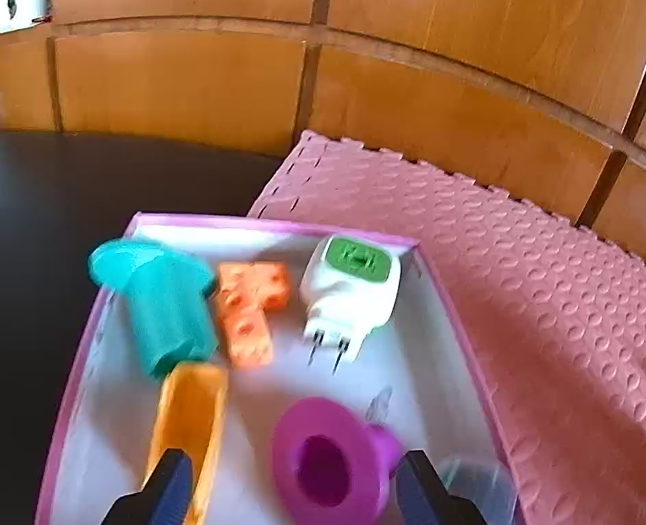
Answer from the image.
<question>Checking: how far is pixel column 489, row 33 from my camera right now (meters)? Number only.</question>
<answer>0.390</answer>
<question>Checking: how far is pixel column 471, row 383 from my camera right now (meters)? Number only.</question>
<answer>0.200</answer>
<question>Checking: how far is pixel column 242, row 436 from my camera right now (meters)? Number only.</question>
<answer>0.176</answer>
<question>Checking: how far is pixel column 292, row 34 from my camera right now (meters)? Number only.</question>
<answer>0.440</answer>
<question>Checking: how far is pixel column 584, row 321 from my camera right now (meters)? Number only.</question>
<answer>0.321</answer>
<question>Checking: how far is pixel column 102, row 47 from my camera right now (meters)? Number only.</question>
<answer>0.470</answer>
